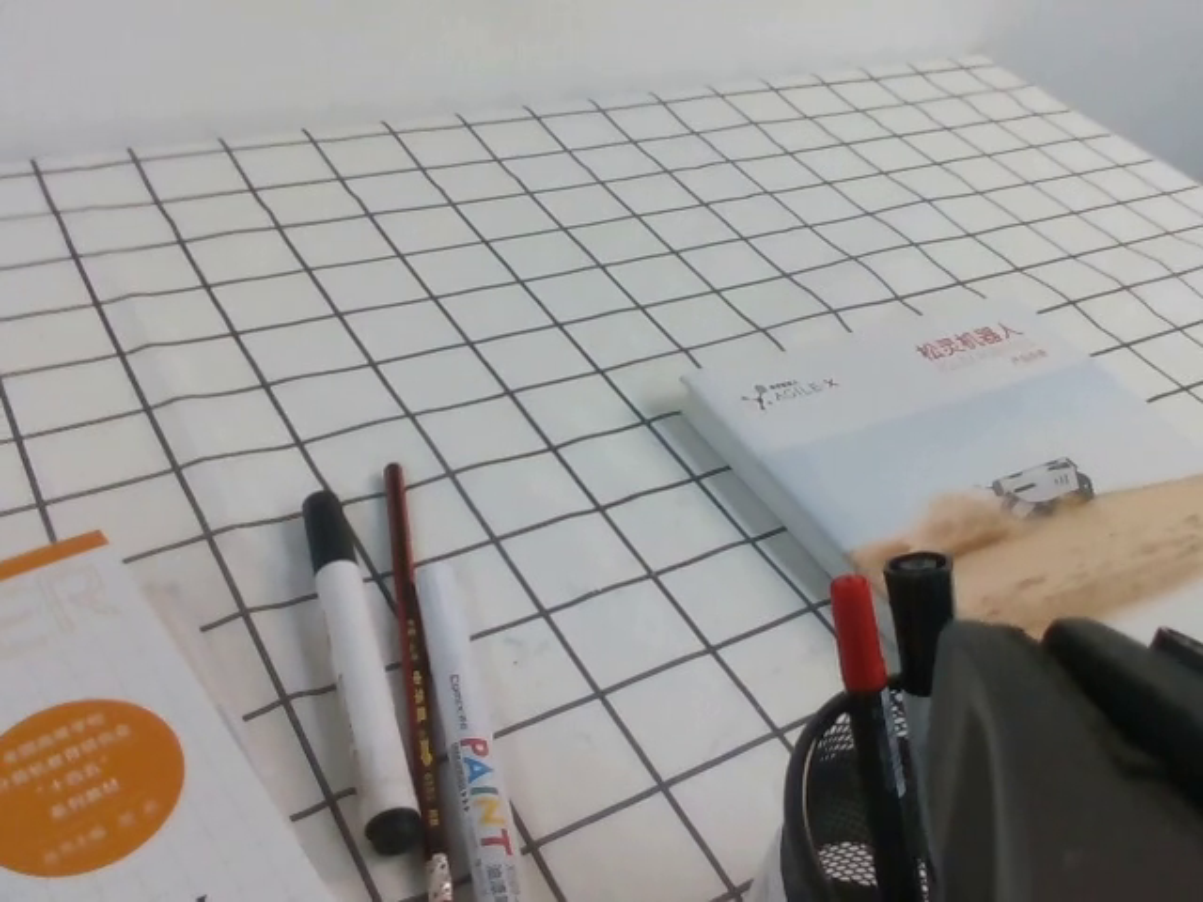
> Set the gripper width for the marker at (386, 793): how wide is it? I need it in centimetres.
approx. 1.4 cm
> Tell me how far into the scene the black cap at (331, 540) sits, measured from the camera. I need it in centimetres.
approx. 40.1 cm
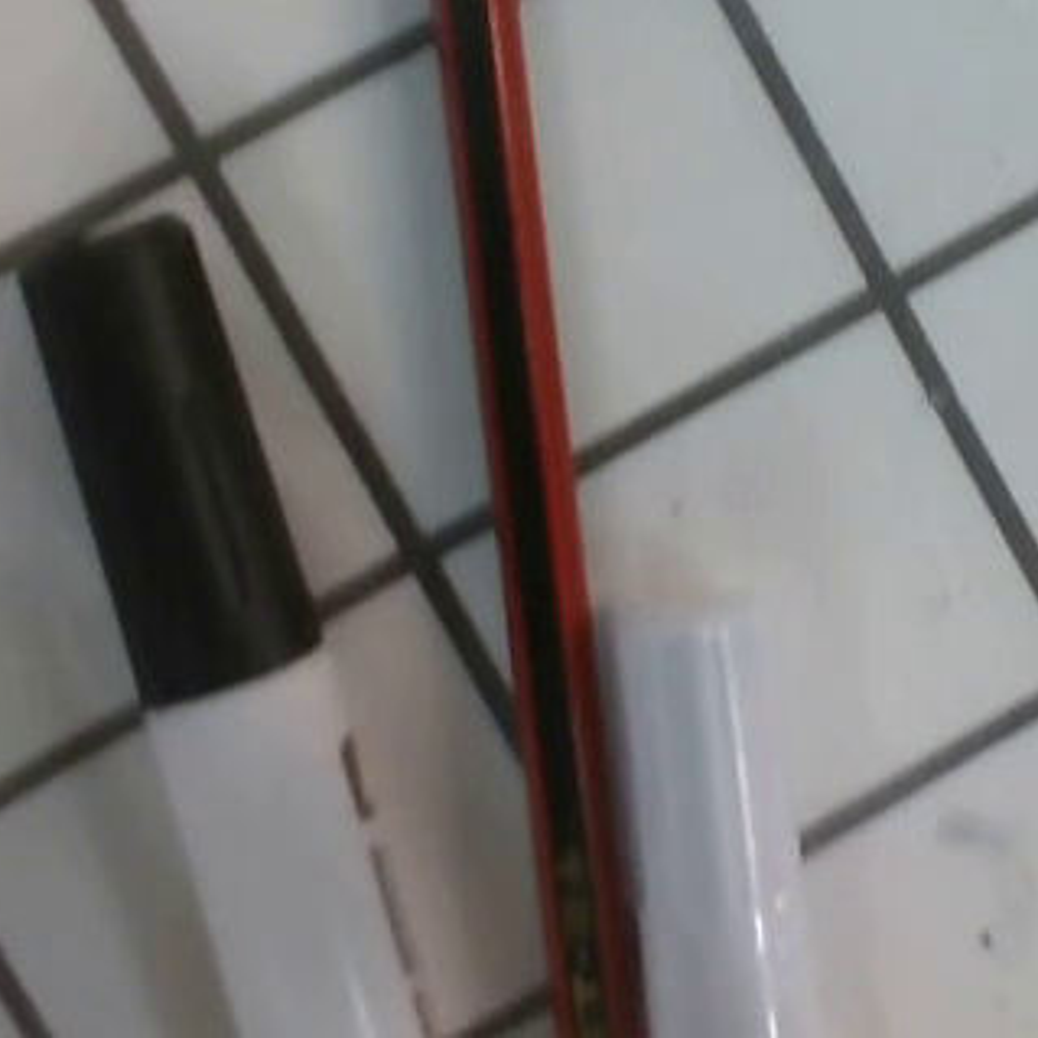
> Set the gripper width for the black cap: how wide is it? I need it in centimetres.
approx. 1.4 cm
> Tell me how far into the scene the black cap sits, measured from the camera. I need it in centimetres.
approx. 15.7 cm
